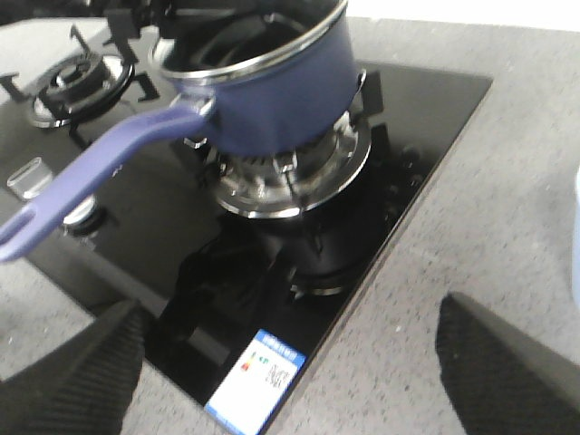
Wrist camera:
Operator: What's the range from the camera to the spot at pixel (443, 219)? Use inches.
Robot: 15 inches
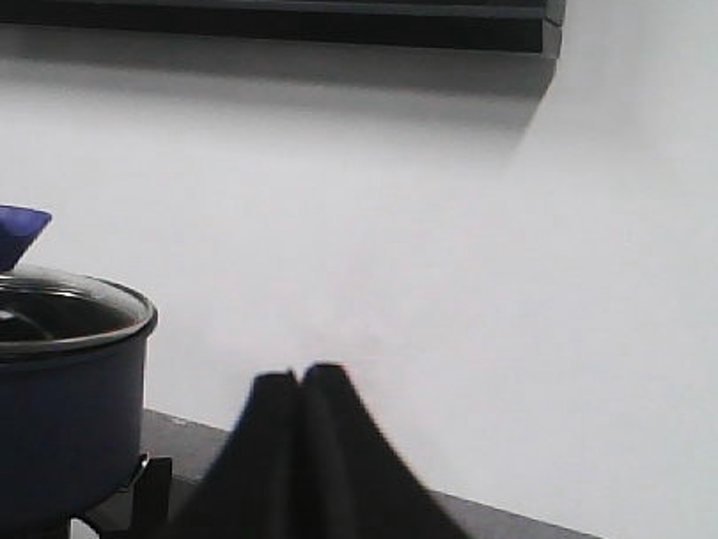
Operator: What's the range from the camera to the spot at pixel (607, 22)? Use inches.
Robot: 22 inches
